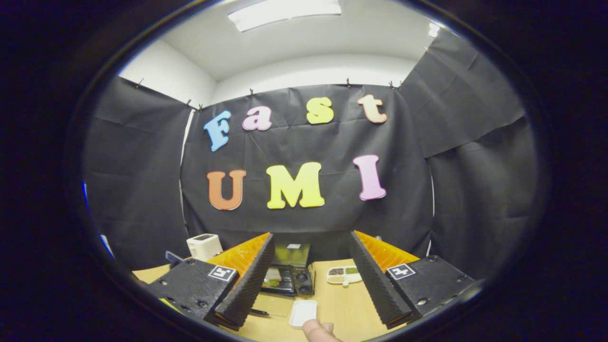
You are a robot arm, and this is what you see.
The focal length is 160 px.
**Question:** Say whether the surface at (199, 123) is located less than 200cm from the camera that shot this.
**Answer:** yes

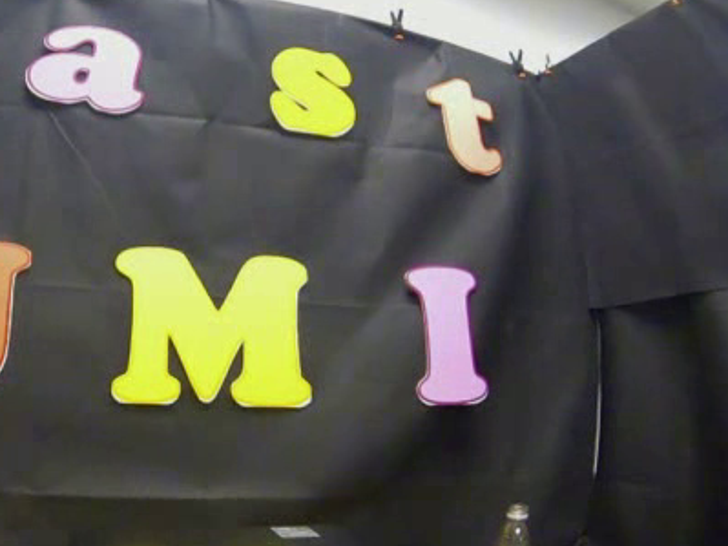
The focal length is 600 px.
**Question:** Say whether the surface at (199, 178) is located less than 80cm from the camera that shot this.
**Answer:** no

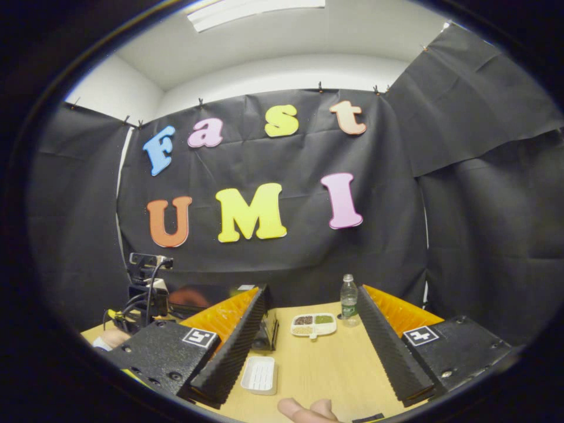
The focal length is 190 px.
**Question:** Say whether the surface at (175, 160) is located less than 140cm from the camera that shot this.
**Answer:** yes

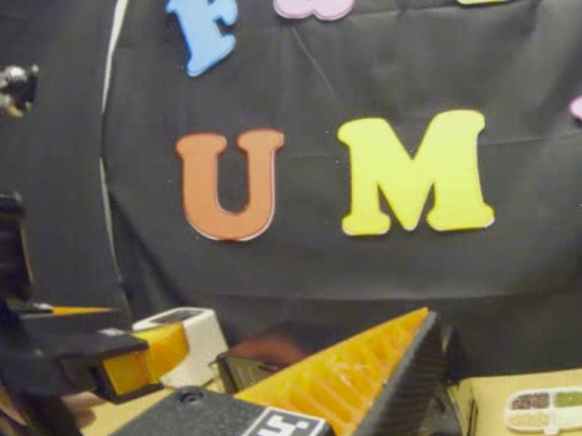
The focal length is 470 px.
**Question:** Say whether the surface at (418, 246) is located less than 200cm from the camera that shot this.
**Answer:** yes

